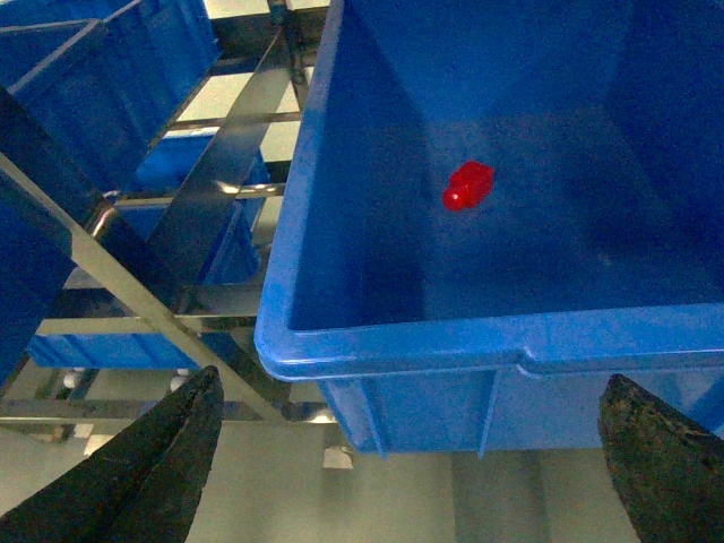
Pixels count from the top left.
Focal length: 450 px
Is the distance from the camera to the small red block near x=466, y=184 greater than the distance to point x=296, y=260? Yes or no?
yes
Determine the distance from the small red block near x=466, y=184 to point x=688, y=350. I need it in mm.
Somewhere around 341 millimetres.
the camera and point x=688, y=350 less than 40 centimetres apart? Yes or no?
yes
